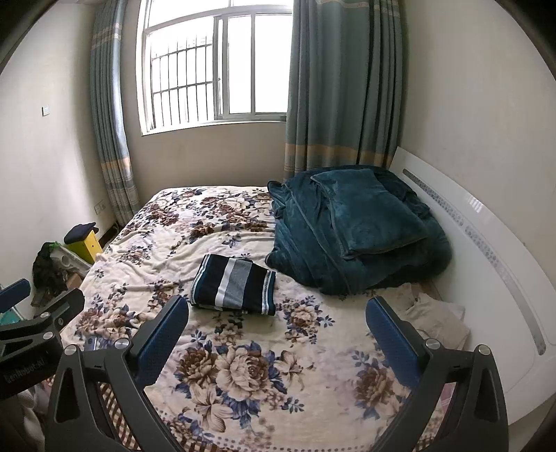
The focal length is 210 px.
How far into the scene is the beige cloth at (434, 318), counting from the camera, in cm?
Its depth is about 68.3 cm.
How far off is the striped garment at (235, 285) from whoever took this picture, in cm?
That's 85.0 cm.
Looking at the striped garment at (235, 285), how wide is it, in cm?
34.6 cm, roughly.
